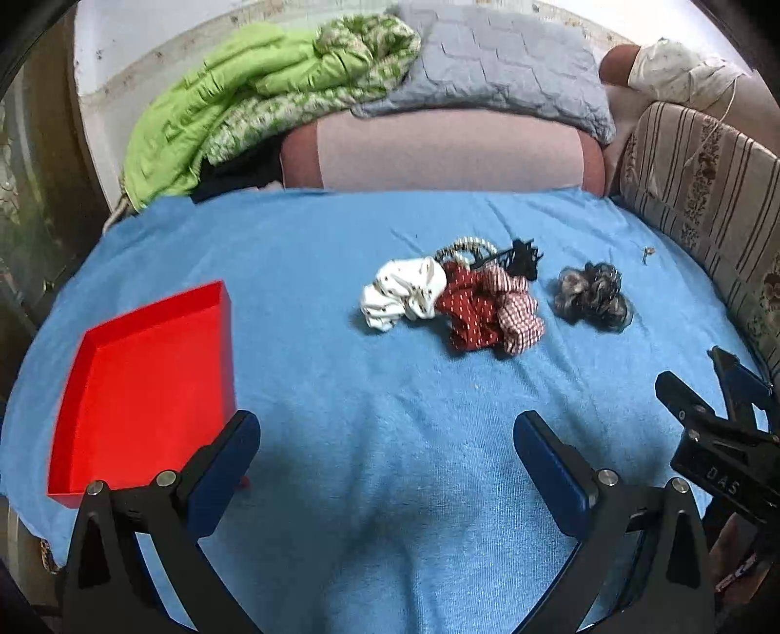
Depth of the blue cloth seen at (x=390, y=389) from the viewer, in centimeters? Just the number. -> 24.6
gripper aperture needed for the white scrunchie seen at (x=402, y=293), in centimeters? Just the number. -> 8.0
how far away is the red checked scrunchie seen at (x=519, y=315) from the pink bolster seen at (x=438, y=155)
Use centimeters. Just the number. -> 46.2
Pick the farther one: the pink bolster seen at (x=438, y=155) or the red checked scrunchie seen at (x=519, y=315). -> pink bolster
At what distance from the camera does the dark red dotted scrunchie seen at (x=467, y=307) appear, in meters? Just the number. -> 0.257
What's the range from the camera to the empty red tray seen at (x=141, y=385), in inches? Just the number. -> 9.2
